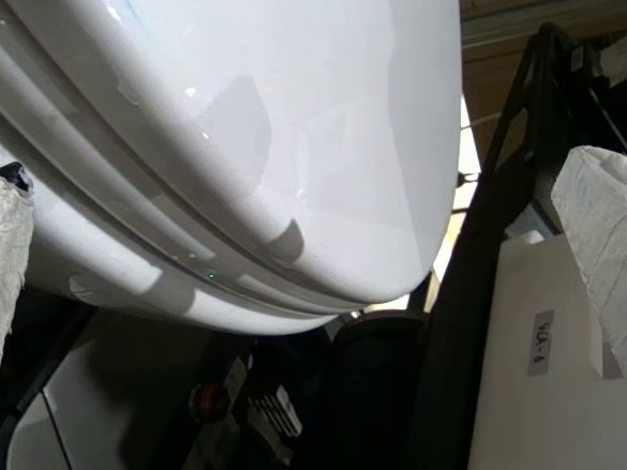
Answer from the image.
[INFO] shallower of pixel [343, 143] and pixel [622, 451]: Pixel [343, 143]
[INFO] pixel [193, 187] range from camera: 13.4 cm
[INFO] distance between pixel [193, 187] and pixel [117, 292]: 4.2 cm
[INFO] depth separation pixel [74, 131] to pixel [117, 292]: 4.3 cm
[INFO] pixel [199, 112] or pixel [224, 293] in front: Pixel [199, 112]
